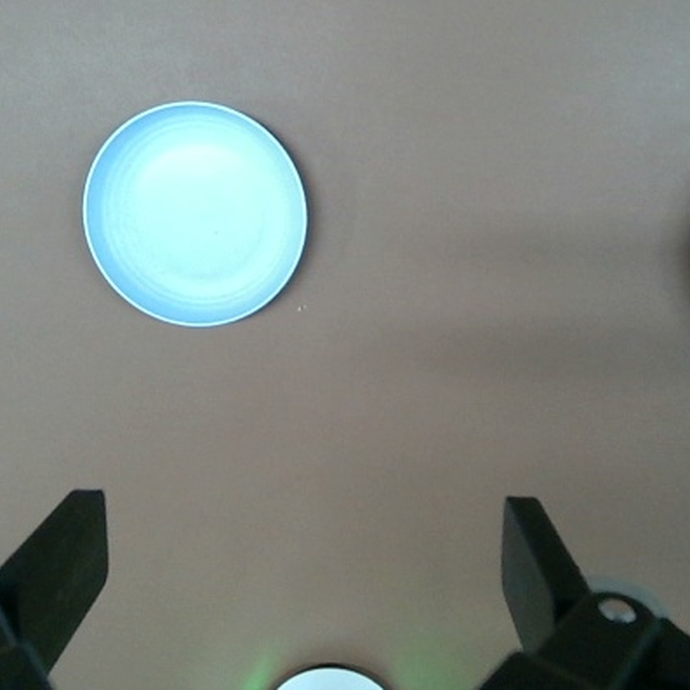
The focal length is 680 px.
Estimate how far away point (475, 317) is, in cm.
63.2
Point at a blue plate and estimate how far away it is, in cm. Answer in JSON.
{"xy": [197, 214], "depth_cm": 60.9}
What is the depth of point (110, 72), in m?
0.594
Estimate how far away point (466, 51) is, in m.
0.588
